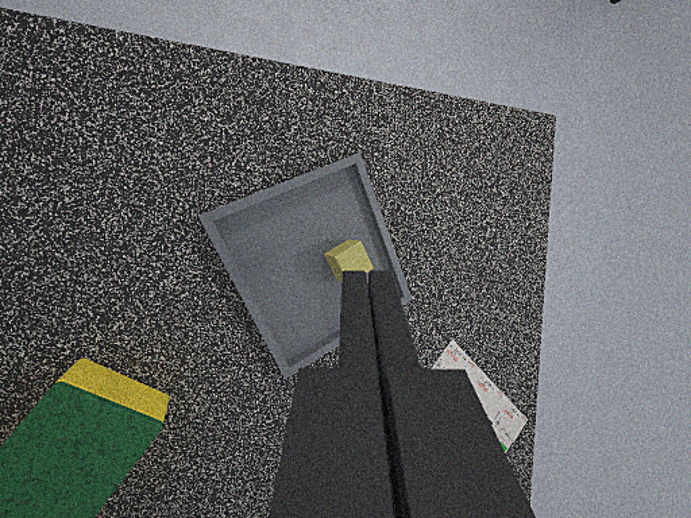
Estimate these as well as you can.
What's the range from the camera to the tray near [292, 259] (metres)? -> Roughly 0.263 metres.
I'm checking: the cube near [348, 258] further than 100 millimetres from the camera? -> Yes.
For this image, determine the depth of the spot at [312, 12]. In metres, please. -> Roughly 1.071 metres.
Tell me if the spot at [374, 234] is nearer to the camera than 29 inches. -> Yes.
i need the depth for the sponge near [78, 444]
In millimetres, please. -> Roughly 183 millimetres.
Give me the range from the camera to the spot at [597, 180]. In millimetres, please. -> Roughly 1873 millimetres.
